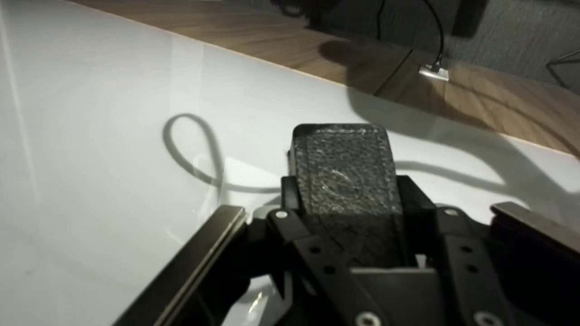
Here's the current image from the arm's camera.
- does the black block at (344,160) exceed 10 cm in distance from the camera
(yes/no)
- yes
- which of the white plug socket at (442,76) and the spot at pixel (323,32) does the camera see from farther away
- the spot at pixel (323,32)
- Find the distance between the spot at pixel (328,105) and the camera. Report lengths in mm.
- ~561 mm
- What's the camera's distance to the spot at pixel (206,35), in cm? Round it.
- ~83 cm
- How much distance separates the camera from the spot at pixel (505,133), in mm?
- ~625 mm
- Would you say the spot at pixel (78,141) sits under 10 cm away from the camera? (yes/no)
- no
